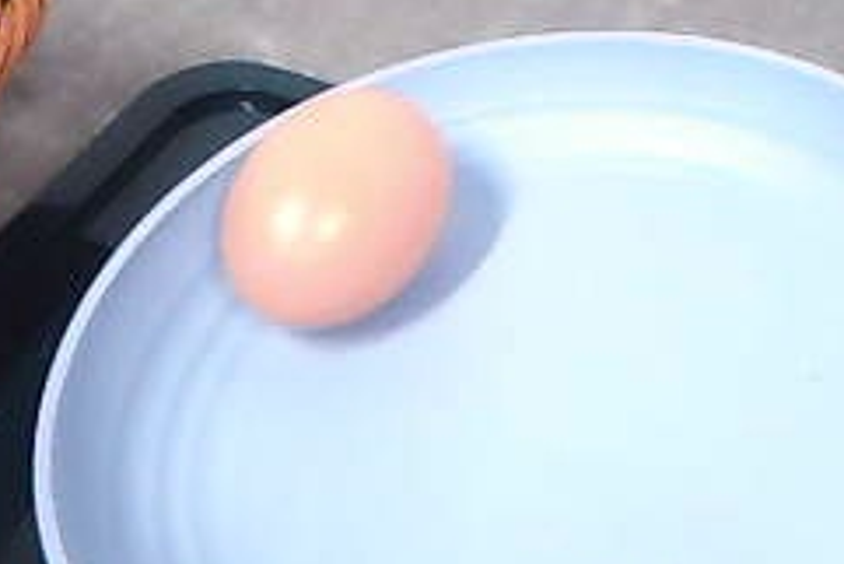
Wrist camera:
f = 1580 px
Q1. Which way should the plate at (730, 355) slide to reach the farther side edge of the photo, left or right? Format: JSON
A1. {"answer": "left"}

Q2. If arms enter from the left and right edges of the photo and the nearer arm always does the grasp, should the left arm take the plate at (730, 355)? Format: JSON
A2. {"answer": "no"}

